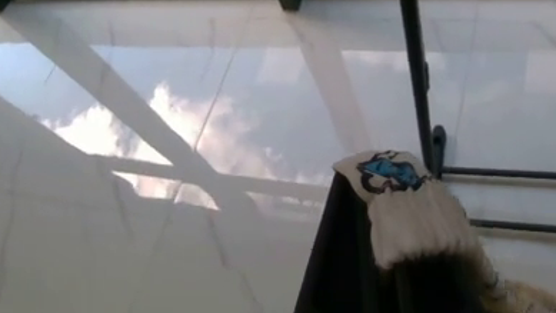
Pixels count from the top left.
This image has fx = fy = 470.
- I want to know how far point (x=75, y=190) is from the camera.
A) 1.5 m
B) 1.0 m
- A
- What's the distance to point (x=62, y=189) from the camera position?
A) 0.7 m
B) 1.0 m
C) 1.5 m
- C
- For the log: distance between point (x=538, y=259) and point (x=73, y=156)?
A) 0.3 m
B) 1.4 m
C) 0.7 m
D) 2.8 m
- B
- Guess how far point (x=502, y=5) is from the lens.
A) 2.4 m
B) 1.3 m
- B
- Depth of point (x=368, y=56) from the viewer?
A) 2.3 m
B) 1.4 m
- B
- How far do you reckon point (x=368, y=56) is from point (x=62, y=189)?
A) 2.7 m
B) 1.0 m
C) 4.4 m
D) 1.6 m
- B
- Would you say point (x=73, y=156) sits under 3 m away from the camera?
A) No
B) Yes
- B
